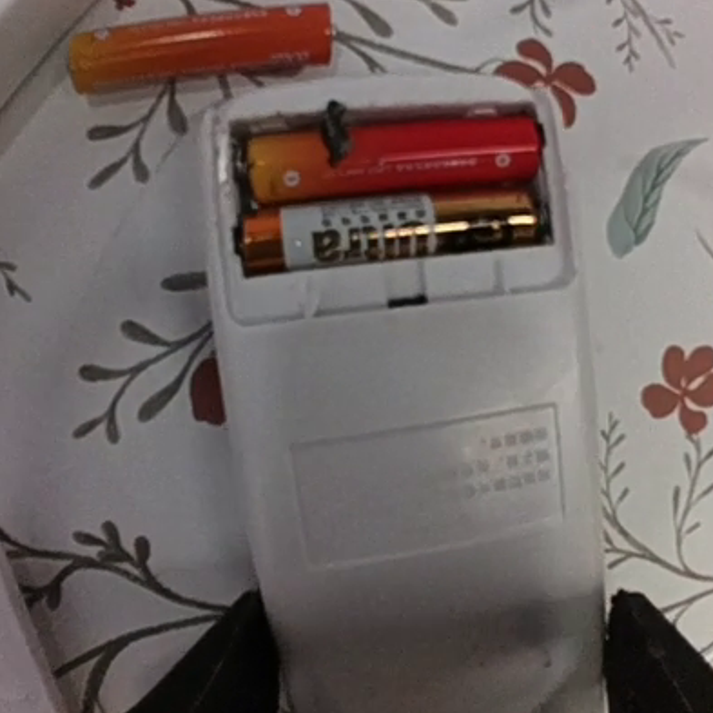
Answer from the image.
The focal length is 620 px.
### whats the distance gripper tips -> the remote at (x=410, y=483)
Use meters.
The fingertips are 0.031 m from the remote at (x=410, y=483).

